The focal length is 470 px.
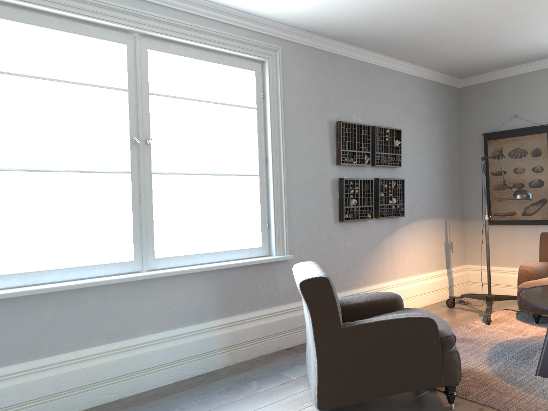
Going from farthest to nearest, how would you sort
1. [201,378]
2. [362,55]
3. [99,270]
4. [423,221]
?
[423,221] > [362,55] > [201,378] > [99,270]

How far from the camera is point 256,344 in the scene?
3770mm

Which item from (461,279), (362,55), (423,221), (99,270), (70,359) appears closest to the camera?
(70,359)

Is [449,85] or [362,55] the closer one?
[362,55]

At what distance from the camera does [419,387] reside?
2.63 m

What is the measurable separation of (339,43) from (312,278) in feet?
8.99

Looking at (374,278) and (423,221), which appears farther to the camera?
(423,221)

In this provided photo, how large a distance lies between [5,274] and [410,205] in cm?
407

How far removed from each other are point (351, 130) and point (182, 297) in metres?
2.32

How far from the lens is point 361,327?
2628 mm

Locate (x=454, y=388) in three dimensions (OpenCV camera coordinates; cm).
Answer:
(103, 106, 270)

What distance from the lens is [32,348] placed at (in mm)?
2741

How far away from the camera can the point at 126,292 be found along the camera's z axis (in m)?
3.12

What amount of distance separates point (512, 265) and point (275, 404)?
4.08 m

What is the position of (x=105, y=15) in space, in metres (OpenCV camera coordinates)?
(-1.09, -1.21, 3.08)

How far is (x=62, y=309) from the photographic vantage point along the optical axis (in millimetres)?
2857

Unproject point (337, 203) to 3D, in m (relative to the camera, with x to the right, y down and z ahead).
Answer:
(0.61, 0.01, 4.54)

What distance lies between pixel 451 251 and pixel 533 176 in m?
1.28

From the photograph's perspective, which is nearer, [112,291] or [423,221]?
[112,291]

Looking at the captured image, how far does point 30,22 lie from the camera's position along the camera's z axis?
2.83 metres

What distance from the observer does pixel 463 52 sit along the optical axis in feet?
16.4

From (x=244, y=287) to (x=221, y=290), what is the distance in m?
0.22

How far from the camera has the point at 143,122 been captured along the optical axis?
3.28 meters
